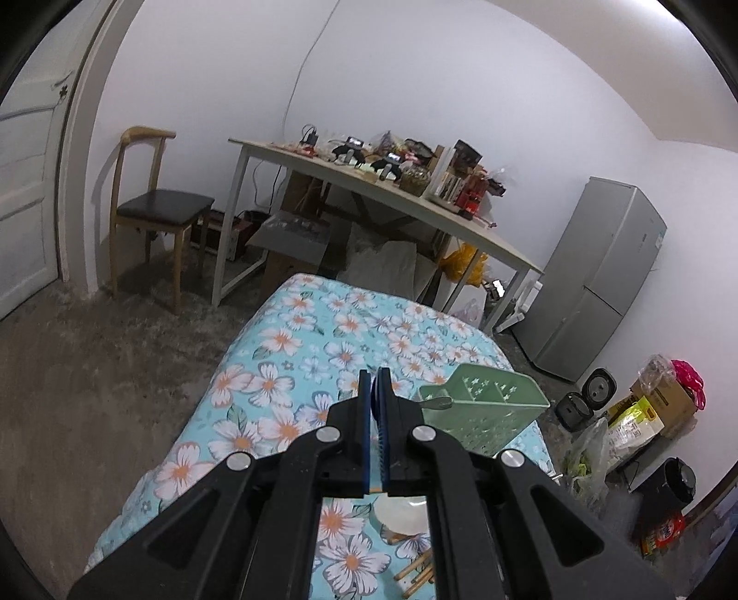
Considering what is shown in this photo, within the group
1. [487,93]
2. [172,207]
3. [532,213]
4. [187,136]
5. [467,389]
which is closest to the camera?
[467,389]

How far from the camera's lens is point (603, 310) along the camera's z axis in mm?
1626

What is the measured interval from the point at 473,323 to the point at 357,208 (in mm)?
1073

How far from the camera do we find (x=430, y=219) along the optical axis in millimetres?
895

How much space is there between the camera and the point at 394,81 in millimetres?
1625

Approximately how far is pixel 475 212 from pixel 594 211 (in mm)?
1324

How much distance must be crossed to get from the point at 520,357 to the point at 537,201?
4.200ft

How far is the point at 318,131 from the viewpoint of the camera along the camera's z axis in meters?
1.870

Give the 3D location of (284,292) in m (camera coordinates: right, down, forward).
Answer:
(-0.171, -0.036, 0.557)

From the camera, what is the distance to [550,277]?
2.025 m

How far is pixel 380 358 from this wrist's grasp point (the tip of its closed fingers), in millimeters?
367

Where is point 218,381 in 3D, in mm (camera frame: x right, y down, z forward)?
(-198, 93, 328)

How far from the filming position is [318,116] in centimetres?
181.0

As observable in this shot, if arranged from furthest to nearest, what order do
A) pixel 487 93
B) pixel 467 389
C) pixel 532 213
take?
pixel 532 213 > pixel 487 93 > pixel 467 389

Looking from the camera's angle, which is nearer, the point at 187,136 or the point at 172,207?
the point at 172,207

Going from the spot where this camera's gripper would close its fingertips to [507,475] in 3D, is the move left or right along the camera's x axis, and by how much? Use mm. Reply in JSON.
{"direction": "right", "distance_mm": 36}

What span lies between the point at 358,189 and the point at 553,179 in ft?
6.335

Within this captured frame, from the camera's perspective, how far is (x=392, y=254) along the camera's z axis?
4.948 ft

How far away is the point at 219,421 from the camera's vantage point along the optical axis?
27.5 centimetres

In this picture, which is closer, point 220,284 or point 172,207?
point 172,207

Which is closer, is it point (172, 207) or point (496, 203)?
point (172, 207)

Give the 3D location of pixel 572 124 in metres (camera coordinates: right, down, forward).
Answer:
(1.707, -1.561, 1.527)

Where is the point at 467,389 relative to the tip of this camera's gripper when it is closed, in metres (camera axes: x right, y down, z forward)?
(0.118, 0.060, 0.188)

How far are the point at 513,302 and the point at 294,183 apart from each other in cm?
178.1

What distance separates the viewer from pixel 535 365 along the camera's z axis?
6.282ft

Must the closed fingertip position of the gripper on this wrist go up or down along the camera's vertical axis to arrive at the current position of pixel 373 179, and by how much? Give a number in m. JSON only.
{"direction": "up", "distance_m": 0.462}

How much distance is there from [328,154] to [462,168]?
86.7cm
